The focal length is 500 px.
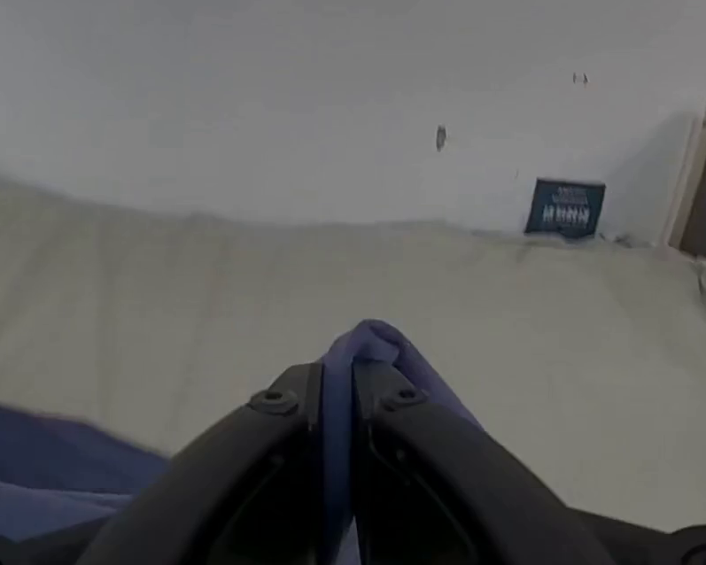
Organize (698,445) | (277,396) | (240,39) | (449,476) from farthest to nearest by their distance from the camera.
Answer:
1. (240,39)
2. (698,445)
3. (277,396)
4. (449,476)

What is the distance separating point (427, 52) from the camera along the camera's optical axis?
0.831 metres

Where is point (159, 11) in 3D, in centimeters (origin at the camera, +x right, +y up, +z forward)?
(-34.8, 46.0, 74.9)

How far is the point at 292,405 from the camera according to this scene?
0.094 metres

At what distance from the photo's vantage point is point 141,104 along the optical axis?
82.9 centimetres

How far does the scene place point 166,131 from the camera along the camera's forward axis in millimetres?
859

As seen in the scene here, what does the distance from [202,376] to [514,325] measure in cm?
40.1

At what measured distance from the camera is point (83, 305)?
567 mm

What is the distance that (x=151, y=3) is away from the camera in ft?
2.430

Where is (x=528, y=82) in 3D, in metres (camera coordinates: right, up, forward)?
(0.342, 0.369, 0.875)

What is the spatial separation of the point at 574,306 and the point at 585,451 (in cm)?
30.2

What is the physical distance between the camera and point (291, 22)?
30.86 inches

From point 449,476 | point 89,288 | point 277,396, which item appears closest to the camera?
point 449,476

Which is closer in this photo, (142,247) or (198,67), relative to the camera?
(142,247)

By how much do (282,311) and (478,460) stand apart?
572mm

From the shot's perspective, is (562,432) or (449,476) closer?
(449,476)

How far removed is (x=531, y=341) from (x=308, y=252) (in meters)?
0.363

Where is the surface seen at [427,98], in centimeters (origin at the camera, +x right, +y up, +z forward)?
(13.9, 33.3, 87.4)

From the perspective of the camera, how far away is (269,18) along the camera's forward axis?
776 millimetres

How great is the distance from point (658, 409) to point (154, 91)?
92.0 centimetres

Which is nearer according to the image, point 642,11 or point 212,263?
point 212,263

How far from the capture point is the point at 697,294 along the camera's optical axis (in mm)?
759

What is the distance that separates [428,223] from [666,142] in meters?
0.586
